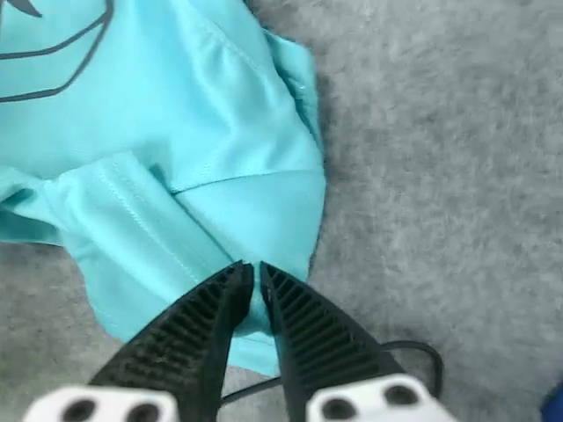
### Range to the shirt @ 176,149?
19.8 cm

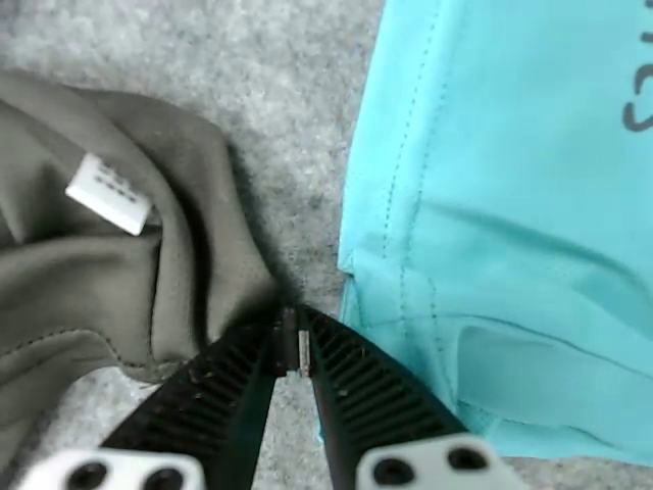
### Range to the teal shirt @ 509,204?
11.1 cm

